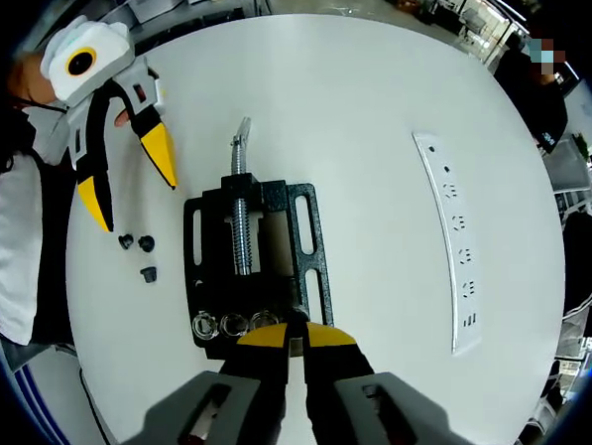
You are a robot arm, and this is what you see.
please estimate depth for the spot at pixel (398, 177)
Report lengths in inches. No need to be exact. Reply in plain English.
That's 9 inches.
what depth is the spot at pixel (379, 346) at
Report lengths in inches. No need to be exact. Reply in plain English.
Estimated at 7 inches.
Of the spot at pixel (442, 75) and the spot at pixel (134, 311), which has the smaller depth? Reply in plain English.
The nearer one is the spot at pixel (134, 311).
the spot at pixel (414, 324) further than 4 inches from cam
yes
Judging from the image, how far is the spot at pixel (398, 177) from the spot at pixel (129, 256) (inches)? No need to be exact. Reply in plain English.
I'd say 13 inches.
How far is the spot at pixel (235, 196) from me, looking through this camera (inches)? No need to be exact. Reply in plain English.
7 inches or so.
